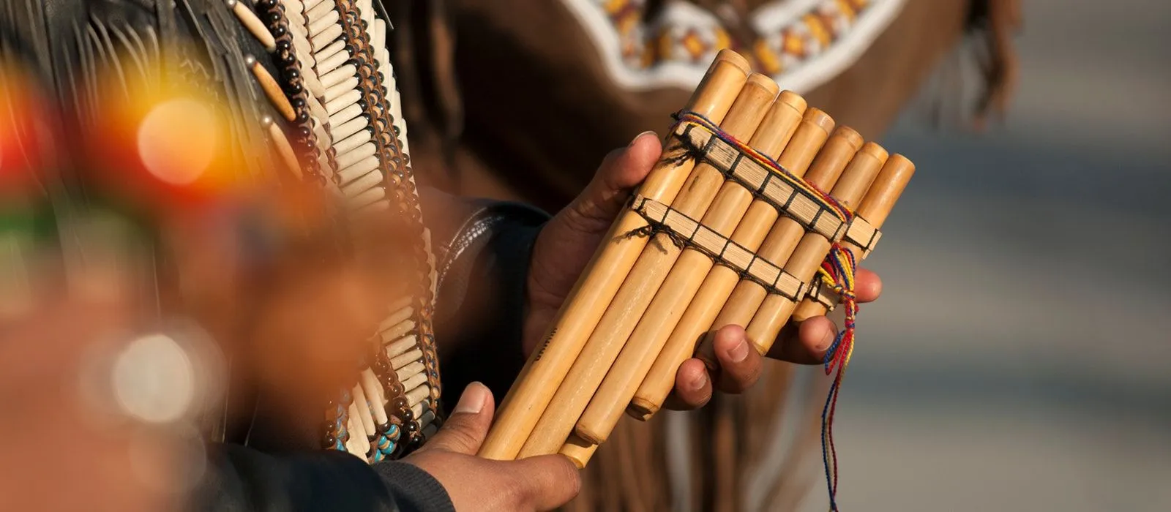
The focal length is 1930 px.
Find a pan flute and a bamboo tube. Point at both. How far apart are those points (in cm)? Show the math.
Pan flute: pixel (705, 257), depth ≈ 117.0 cm
Bamboo tube: pixel (602, 279), depth ≈ 116.1 cm
Difference in the image plane ≈ 6.4 cm
Depth difference = 117.0 - 116.1 = 0.9 cm
Distance = √(difference in the image plane² + depth difference²) = √(6.4² + 0.9²) = 6.5 cm
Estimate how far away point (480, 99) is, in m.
1.60
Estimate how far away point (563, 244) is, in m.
1.23
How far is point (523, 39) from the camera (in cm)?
155.5
